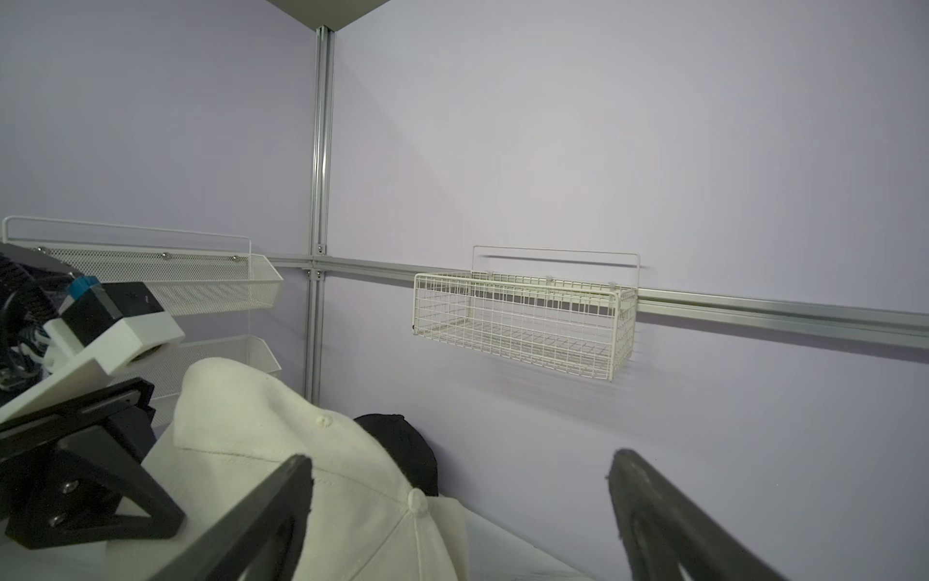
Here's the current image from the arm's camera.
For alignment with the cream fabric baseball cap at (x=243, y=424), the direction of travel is left.
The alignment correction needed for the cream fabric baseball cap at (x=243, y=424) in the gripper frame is 134 millimeters left and 74 millimeters down.
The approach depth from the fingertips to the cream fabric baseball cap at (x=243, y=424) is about 79 millimeters.
